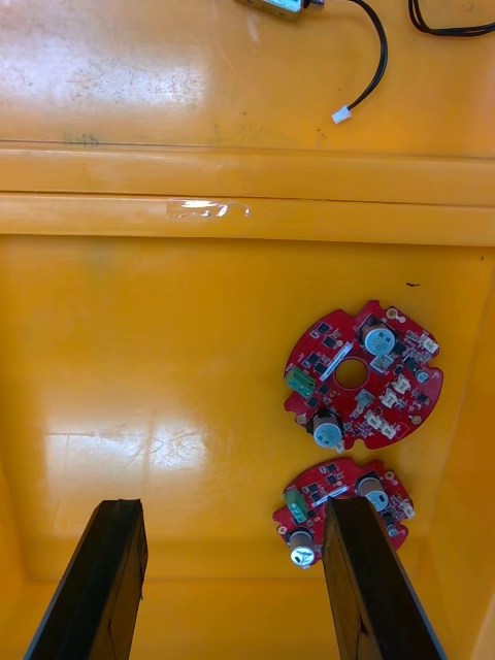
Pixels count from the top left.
Operator: How wide should I open the fingers to get around the circuit board at (399, 386)? Answer in metres.
Robot: 0.090
Operator: For this image, determine the depth of the circuit board at (399, 386). Answer in metres.
Robot: 0.239
